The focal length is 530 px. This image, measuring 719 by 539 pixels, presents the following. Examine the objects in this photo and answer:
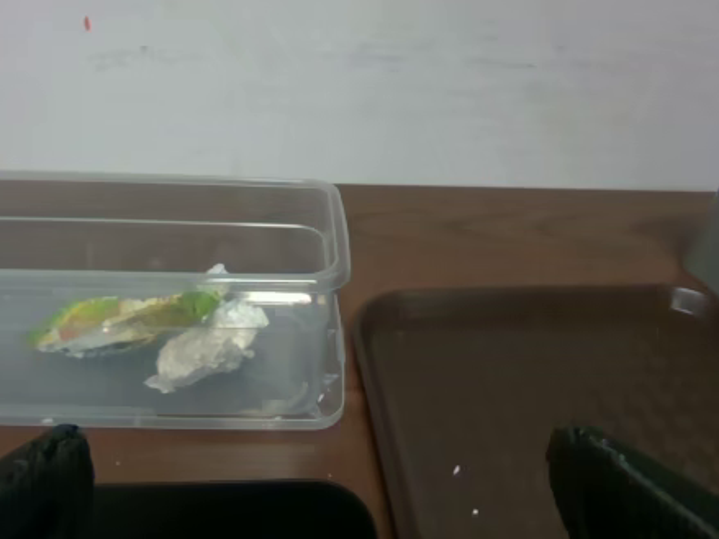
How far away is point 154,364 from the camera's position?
27.7 cm

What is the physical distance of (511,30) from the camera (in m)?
0.550

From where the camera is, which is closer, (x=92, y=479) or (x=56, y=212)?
(x=92, y=479)

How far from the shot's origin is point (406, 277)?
454 mm

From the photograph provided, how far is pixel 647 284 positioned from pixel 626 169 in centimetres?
25.0

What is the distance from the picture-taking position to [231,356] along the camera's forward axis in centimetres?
27.8

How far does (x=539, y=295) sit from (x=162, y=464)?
29.6 centimetres

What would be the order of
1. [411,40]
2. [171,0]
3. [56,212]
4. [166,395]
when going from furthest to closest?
[411,40], [171,0], [56,212], [166,395]

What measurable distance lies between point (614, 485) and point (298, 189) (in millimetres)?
298

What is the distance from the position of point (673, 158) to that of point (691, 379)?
367mm

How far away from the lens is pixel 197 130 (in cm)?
56.2

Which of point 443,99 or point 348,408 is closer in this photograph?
point 348,408

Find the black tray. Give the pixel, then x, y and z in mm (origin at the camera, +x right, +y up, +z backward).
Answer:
(323, 500), at (-16, -100, -230)

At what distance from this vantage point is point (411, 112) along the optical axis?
580mm

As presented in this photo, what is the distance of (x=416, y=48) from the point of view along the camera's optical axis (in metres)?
0.548

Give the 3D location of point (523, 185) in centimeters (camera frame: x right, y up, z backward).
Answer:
(19.1, 9.8, -63.9)

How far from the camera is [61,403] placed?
0.292 metres

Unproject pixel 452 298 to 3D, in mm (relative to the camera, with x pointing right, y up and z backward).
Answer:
(70, -22, -409)
